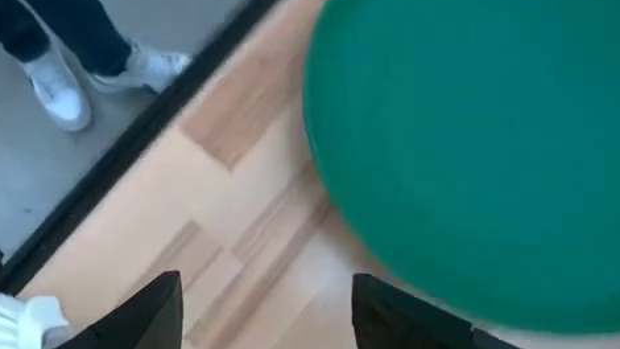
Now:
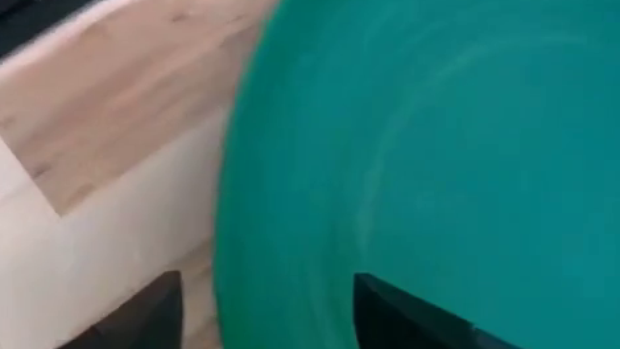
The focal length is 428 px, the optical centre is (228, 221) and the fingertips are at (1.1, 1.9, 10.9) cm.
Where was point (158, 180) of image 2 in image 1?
[272, 143]
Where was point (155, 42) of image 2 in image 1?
[254, 76]
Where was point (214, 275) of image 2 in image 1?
[320, 177]
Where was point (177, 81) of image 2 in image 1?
[268, 92]
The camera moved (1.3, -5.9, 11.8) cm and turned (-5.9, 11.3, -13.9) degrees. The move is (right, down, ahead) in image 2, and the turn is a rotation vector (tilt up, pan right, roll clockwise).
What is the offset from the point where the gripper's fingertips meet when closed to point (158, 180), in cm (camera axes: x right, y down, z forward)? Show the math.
Same point in image 1: (272, 143)
Lens distortion: small
Without the rotation = (272, 143) rotated by (5.9, -11.3, 13.9) degrees = (211, 100)
Parallax in y = 100 - 180 = -80 px
Pixels from centre = 100 - 221 = -121 px
Depth = (focal length * move down - pixels from centre * move ahead) / parallax = (428 * (-5.9) - (-121) * 11.8) / (-80) = (-2525.2 - (-1427.8)) / (-80) = -1097.4 / (-80) = 13.7 cm
Right of the camera = (x - centre x) * depth / focal length = (158 - 228) * 13.7 / 428 = -2.2 cm
Down from the camera = (y - centre y) * depth / focal length = (180 - 221) * 13.7 / 428 = -1.3 cm
Offset = (right, down, depth) - fingertips = (-2.2, -1.3, 13.7) - (1.1, 1.9, 10.9) = (-3.3, -3.2, 2.8) cm
Is that point where the fingertips would close? no
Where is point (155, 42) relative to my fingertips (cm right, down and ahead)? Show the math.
Same point in image 1: (254, 76)
Lens distortion: small
Without the rotation = (254, 76) rotated by (5.9, -11.3, 13.9) degrees = (210, 26)
Parallax in x = 210 - 155 = 55 px
Pixels from centre = 210 - 228 = -18 px
Depth = (focal length * move right - pixels from centre * move ahead) / parallax = (428 * 1.3 - (-18) * 11.8) / 55 = (556.4 - (-212.4)) / 55 = 768.8 / 55 = 14.0 cm
Right of the camera = (x - centre x) * depth / focal length = (155 - 228) * 14.0 / 428 = -2.4 cm
Down from the camera = (y - centre y) * depth / focal length = (42 - 221) * 14.0 / 428 = -5.9 cm
Offset = (right, down, depth) - fingertips = (-2.4, -5.9, 14.0) - (1.1, 1.9, 10.9) = (-3.5, -7.8, 3.1) cm
Is that point where the fingertips would close? no
